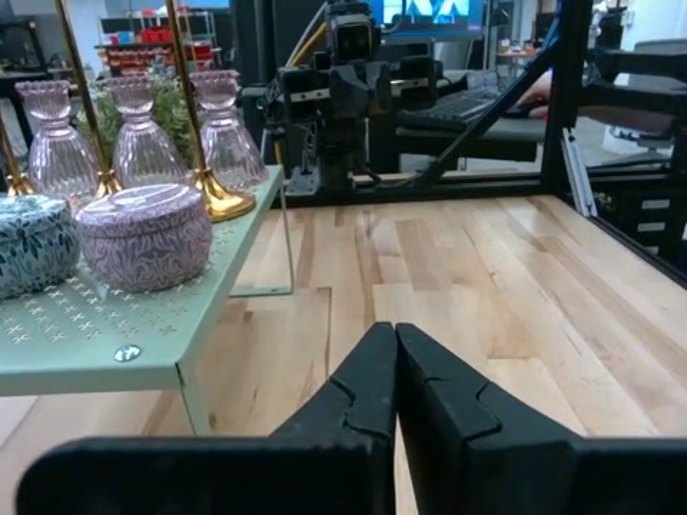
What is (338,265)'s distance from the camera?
21.74 inches

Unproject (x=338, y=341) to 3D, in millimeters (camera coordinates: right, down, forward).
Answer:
(-4, 76, 421)

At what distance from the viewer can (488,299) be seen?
1.551ft

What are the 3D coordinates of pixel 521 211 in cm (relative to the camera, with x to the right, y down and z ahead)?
(26.5, -6.9, 68.2)

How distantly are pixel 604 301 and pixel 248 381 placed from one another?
357 millimetres

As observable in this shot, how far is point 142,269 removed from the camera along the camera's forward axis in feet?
0.69

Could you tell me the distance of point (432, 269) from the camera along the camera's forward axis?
53.3 cm

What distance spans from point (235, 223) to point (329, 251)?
0.877 feet

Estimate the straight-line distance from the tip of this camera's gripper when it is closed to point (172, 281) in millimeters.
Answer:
144

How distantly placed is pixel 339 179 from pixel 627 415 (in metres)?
0.54

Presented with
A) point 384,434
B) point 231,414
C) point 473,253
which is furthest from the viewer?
point 473,253

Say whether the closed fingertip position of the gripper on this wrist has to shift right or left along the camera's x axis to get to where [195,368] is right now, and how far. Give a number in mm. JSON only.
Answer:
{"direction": "left", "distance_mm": 70}

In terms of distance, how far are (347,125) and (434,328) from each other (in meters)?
0.42

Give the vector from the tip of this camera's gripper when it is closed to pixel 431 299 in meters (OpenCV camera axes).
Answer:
(0.079, 0.023, 0.367)

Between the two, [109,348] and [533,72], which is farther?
[533,72]

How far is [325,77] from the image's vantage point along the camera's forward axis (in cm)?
57.2

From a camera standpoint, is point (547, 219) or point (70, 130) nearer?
point (70, 130)

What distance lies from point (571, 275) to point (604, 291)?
0.04 meters

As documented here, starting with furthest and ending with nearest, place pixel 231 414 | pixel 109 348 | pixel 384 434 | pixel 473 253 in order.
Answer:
pixel 473 253
pixel 231 414
pixel 109 348
pixel 384 434

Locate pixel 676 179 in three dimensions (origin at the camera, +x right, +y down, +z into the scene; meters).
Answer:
(0.541, -0.127, 0.737)

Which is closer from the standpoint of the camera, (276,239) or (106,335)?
(106,335)

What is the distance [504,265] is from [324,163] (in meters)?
0.35

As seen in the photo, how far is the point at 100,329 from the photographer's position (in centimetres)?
19.1

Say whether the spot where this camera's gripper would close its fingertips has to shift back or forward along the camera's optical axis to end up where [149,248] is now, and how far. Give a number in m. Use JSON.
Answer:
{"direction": "forward", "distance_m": 0.097}

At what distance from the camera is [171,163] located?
422 millimetres

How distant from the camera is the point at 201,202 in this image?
0.23 metres

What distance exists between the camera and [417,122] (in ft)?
3.51
